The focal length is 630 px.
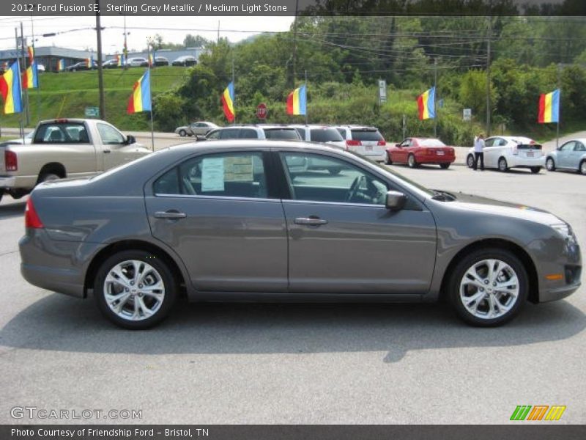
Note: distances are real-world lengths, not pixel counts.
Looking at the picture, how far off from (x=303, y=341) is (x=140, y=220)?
66.2 inches

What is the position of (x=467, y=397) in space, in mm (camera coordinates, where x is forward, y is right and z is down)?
(4039, 1118, 1132)

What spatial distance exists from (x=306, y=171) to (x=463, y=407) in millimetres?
2453

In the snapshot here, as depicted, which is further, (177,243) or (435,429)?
(177,243)

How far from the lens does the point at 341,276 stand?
5.29 meters

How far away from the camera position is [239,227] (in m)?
5.25

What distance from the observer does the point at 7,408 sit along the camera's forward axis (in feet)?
12.7

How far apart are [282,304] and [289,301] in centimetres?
80

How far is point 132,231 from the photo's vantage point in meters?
5.24

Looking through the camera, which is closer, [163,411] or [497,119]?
[163,411]

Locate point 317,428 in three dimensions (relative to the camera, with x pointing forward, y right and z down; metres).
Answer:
(3.61, 0.14, 1.19)

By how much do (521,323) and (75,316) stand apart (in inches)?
158

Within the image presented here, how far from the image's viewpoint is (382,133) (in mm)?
61031

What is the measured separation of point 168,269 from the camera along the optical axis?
17.4 feet

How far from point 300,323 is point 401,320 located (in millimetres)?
914

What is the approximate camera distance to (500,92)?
7012cm

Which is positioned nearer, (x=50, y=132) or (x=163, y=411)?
(x=163, y=411)

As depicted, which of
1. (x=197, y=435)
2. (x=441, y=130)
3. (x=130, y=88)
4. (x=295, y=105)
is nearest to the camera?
(x=197, y=435)

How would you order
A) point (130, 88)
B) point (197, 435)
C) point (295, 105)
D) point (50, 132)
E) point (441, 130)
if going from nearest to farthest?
point (197, 435) → point (50, 132) → point (295, 105) → point (441, 130) → point (130, 88)

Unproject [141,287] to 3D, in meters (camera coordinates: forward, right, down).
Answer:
(5.29, -1.27, 0.57)

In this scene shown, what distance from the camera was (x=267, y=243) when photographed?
525 centimetres

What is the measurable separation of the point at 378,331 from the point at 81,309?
2.82 m

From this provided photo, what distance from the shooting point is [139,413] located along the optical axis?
3.80m
